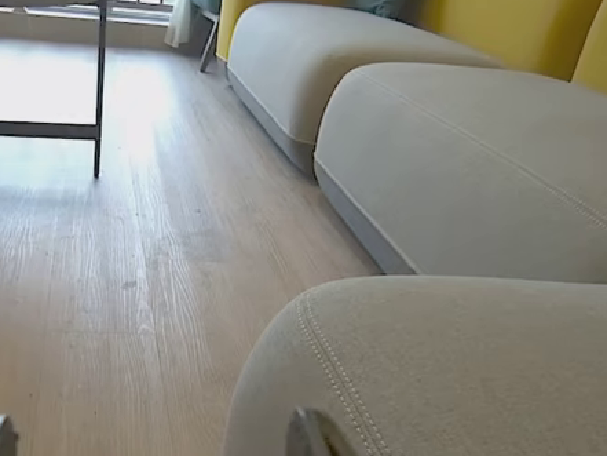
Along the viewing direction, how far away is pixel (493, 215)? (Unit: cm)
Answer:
104.0
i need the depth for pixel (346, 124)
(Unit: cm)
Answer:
163.0
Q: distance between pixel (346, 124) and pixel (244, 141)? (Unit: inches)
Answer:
26.8
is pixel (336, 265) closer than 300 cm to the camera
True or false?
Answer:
true
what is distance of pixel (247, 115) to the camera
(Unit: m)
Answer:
2.578
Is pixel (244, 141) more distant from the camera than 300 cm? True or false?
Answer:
false
